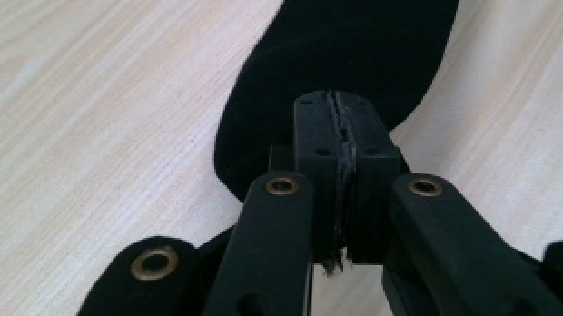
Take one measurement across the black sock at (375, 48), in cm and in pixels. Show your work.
Real size ≈ 7.6 cm
Endpoints: (278, 12), (435, 70)
Size in the image = √((435 - 278)² + (70 - 12)²) = 167 px
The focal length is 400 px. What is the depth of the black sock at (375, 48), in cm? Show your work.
Depth = focal length × real size / size in the image = 400 × 7.6 / 167 = 18.2 cm
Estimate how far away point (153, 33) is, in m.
0.187
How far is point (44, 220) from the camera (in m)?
0.147
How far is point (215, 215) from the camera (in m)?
0.142
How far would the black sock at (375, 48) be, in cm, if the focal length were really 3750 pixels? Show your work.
Depth = focal length × real size / size in the image = 3750 × 7.6 / 167 = 170.7 cm
